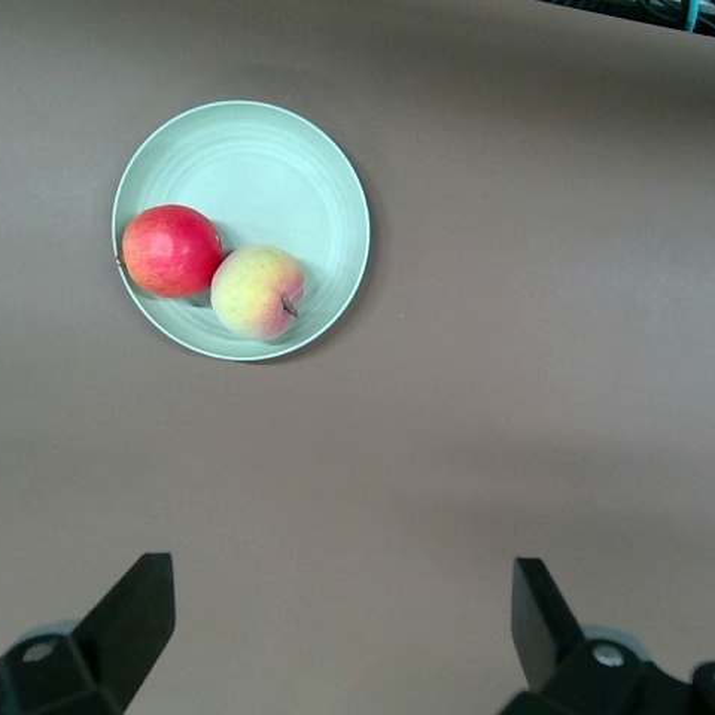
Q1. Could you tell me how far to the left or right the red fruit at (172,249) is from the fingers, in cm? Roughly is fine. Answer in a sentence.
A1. The lateral shift required before the jaws line up with the red fruit at (172,249) is 16 cm to the left.

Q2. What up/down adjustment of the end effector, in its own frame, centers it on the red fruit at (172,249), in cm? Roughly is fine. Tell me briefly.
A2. It's 11 cm up in the gripper's frame.

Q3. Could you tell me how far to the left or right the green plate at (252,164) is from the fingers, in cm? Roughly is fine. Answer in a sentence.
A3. The lateral shift required before the jaws line up with the green plate at (252,164) is 11 cm to the left.

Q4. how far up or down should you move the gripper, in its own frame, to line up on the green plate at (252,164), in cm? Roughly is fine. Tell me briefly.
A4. The gripper should go 19 cm up.

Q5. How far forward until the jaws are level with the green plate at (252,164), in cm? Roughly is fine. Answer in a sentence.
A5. The forward offset of the green plate at (252,164) from the gripper's fingertips along the gripper's pointing direction is 39 cm.

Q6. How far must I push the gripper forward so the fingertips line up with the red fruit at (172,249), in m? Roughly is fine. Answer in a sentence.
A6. The red fruit at (172,249) lies ahead of the gripper tips, along the gripper axis, by 0.31 m.

